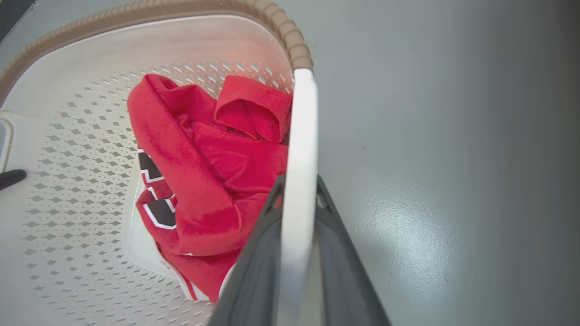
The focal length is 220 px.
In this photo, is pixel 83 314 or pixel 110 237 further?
pixel 110 237

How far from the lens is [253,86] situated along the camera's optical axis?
159mm

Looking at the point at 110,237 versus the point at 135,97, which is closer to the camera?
the point at 135,97

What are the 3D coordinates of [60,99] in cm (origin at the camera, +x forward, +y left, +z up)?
(19.9, 21.7, 5.9)

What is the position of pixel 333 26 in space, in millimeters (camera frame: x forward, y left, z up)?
(253, -50, 156)

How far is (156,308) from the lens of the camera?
182mm

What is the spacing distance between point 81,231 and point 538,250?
0.431m

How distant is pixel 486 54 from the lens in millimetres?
207

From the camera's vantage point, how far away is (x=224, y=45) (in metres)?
0.155

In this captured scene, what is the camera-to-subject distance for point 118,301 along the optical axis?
0.185m

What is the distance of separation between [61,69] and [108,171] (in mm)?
112

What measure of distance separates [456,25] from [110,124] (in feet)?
1.240

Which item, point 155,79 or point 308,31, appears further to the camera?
point 308,31

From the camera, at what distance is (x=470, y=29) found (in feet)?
0.701

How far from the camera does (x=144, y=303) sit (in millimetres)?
187

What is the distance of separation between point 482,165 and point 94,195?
39.2cm

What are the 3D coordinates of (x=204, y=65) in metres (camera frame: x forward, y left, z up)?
(0.178, 0.069, 0.078)

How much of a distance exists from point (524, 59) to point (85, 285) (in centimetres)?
46.0

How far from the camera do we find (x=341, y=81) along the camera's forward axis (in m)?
0.243

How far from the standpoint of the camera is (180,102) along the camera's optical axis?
16.9 centimetres

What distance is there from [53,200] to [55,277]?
0.073 metres
